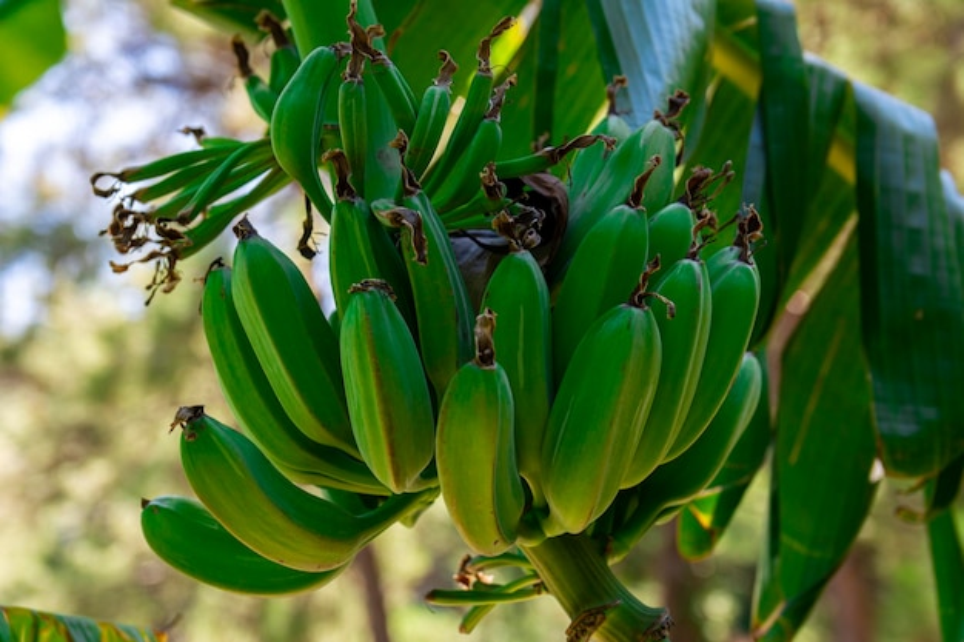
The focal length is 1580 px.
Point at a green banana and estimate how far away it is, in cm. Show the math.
Position in the image: (522, 345)
Opposite edges: (504, 213), (538, 502)
Apparent size = √((538 - 504)² + (502 - 213)²) = 291 px
True size ≈ 13.2 cm
Depth = focal length · true size / apparent size = 1580 · 13.2 / 291 = 71.7 cm
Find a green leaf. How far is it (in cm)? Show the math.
Position in the image: (818, 451)
Opposite edges: (790, 630), (852, 239)
Apparent size = √((852 - 790)² + (630 - 239)²) = 396 px
True size ≈ 25.8 cm
Depth = focal length · true size / apparent size = 1580 · 25.8 / 396 = 102.9 cm
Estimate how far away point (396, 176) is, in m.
0.734
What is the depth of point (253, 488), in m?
0.731
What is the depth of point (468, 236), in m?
0.753
